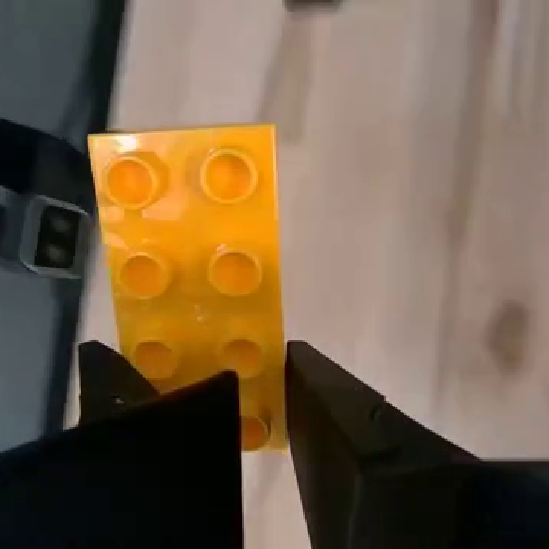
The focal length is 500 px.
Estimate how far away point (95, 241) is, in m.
0.33
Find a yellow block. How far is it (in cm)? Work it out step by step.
Location: (183, 180)
Opposite edges: (113, 295), (280, 285)
Apparent size = √((280 − 113)² + (295 − 285)²) = 167 px
Real size ≈ 3.2 cm
Distance from the camera = focal length × real size / apparent size = 500 × 3.2 / 167 = 9.6 cm
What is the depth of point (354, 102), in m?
0.27
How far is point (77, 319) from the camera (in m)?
0.33
